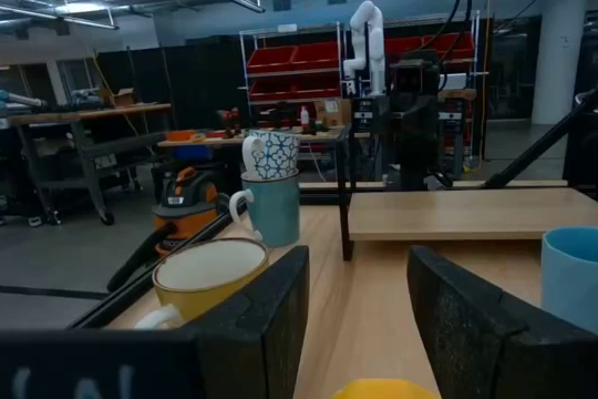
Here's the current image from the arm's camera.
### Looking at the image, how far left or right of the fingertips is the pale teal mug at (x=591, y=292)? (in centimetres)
Probably 21.5 cm to the right.

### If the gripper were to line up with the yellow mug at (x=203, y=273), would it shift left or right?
I'd say left.

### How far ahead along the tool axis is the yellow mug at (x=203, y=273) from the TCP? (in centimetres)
Approx. 15.5 cm.

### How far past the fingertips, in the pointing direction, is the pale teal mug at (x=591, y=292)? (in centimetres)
Approx. 16.9 cm.

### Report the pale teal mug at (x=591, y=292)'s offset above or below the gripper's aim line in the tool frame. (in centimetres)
It's 12.3 cm down in the gripper's frame.

